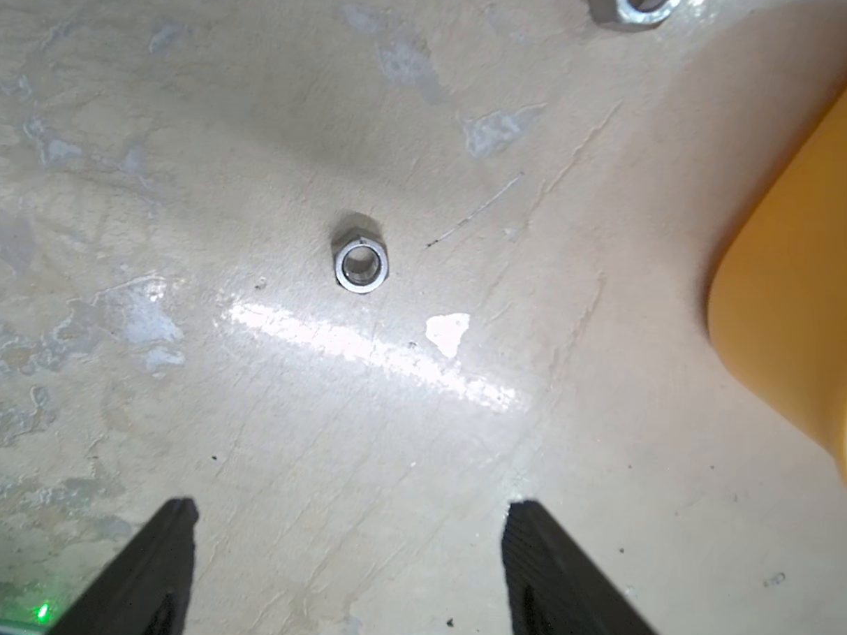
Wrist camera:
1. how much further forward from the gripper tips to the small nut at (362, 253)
3.3 inches
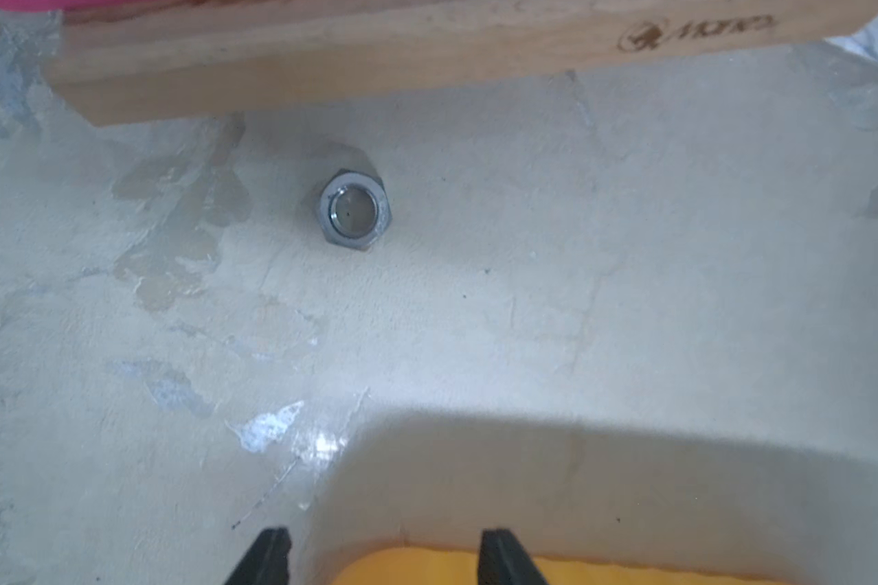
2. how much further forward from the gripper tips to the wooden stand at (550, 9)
2.0 inches
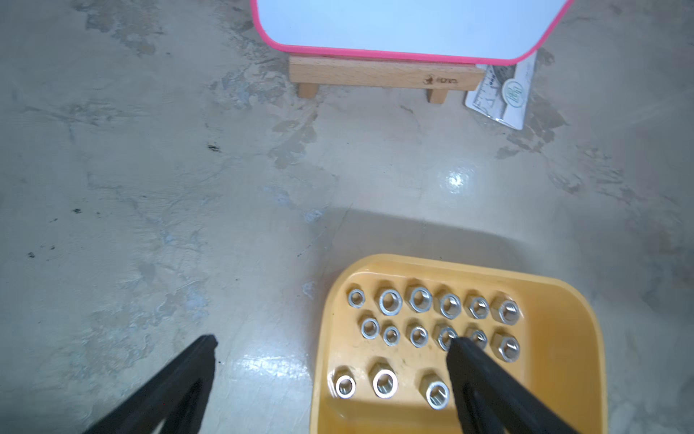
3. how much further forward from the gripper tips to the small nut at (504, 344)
4.3 inches
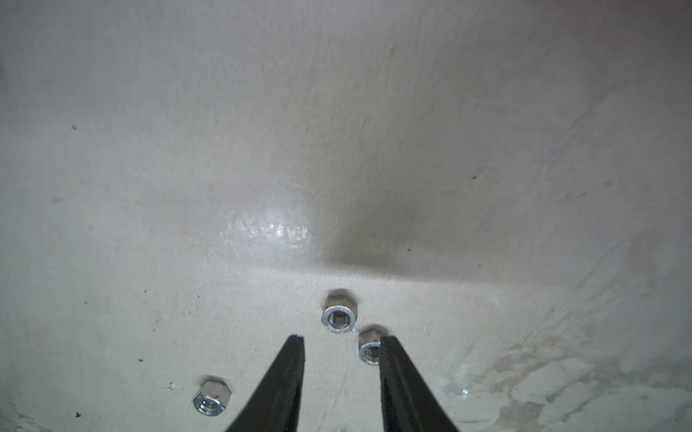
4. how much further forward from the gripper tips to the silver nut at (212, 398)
1.0 inches
